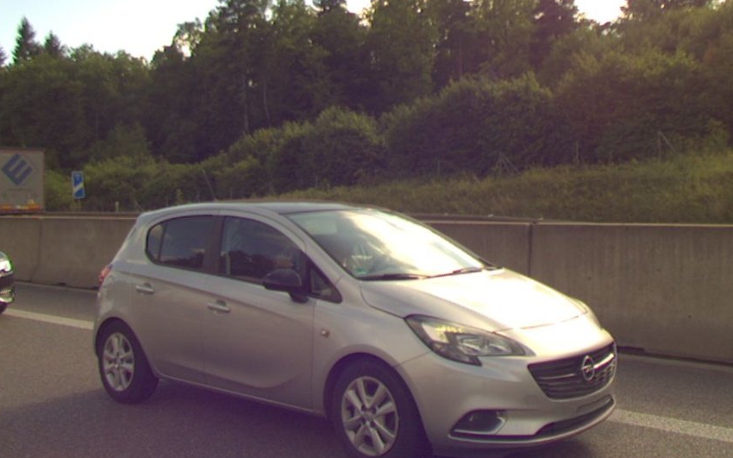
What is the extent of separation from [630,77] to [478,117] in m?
7.65

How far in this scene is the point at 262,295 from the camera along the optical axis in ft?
17.1

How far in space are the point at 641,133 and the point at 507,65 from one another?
133 ft

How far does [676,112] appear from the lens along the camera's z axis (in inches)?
1504

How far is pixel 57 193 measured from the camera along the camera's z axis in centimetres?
4189

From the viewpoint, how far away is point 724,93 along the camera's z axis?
38.8m

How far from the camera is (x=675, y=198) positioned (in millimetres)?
29753

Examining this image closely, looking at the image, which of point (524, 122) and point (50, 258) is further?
point (524, 122)

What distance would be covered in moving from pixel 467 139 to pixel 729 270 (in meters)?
37.0

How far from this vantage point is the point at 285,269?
6.03 meters

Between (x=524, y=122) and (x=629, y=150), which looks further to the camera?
(x=524, y=122)

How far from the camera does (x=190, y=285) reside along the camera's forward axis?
5.68m

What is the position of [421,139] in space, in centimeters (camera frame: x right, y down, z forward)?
(299, -474, 4640)

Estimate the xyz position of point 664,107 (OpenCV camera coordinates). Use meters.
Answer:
(13.60, -5.41, 38.80)

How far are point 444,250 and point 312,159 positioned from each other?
45.5 meters

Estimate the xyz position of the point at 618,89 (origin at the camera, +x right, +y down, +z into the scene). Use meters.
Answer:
(11.95, -6.45, 40.23)

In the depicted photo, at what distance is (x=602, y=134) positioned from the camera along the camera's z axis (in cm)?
4049

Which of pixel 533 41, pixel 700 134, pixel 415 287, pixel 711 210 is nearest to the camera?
pixel 415 287

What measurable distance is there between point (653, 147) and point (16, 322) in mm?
32951

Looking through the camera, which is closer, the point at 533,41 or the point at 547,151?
the point at 547,151

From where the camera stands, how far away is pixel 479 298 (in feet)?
15.8

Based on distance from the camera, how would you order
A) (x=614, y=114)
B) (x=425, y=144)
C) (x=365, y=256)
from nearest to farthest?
(x=365, y=256)
(x=614, y=114)
(x=425, y=144)

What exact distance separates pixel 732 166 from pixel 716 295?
84.1 ft
